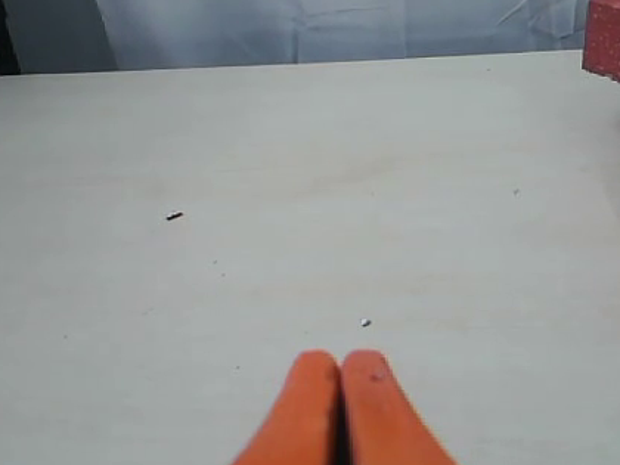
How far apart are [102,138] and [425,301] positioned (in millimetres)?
324

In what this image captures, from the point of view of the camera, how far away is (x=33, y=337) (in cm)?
40.2

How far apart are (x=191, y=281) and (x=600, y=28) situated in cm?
31.0

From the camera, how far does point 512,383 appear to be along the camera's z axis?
13.52 inches

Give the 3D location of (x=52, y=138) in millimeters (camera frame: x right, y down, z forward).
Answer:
(-209, -77, 599)

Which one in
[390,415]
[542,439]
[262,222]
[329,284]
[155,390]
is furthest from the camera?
[262,222]

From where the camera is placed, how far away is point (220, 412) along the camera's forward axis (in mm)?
346

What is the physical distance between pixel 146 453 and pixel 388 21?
1.645 ft

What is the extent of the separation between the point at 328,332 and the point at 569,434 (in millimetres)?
127

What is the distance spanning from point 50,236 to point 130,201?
2.26 inches

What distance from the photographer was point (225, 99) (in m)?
0.63

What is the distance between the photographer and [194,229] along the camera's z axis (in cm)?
47.2

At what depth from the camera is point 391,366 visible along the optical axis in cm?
35.8

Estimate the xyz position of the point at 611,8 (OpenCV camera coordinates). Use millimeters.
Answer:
(194, -144, 461)

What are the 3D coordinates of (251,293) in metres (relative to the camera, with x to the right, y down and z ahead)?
(-0.033, 0.034, 0.415)

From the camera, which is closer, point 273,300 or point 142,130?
point 273,300

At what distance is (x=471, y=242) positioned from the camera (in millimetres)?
434

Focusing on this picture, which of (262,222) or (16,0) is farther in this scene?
(16,0)

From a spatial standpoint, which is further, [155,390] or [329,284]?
[329,284]

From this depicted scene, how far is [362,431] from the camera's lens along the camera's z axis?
9.0 centimetres

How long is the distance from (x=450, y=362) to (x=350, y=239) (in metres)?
0.12

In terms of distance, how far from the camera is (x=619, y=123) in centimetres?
53.5

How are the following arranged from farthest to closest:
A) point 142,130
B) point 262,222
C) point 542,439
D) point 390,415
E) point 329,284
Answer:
point 142,130, point 262,222, point 329,284, point 542,439, point 390,415
